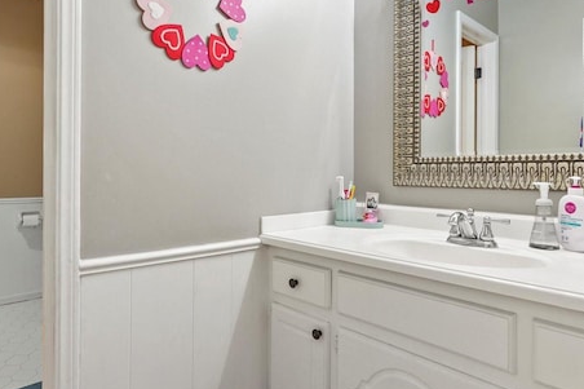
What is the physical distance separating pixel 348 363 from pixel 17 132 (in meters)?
3.05

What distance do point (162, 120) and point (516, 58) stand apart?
1.22 metres

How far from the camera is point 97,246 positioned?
1.08 meters

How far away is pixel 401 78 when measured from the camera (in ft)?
5.42

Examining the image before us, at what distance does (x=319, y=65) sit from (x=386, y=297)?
3.44 feet

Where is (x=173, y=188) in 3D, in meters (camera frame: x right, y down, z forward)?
(-0.38, -0.02, 1.23)

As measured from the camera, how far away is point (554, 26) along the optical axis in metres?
1.27

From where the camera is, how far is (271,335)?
145cm

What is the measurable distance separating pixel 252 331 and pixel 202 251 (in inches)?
15.3

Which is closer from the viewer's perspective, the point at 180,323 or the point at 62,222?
the point at 62,222

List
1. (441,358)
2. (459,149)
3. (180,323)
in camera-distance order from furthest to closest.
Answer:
(459,149) > (180,323) > (441,358)

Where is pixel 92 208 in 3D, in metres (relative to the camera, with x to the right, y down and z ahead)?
(-0.56, 0.04, 1.07)

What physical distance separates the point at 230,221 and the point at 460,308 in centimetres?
78

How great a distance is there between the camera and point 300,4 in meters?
1.58

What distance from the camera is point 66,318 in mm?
1024

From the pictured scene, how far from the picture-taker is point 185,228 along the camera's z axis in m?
1.26

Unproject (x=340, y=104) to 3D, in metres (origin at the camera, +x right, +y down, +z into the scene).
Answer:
(0.22, -0.42, 1.78)

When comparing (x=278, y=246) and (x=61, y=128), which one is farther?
(x=278, y=246)

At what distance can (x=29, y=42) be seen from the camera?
296 cm

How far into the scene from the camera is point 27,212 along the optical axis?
2.98m

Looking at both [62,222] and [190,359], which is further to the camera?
[190,359]

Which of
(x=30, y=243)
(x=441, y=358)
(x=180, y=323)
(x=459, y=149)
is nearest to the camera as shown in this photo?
(x=441, y=358)

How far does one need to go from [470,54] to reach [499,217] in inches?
24.6
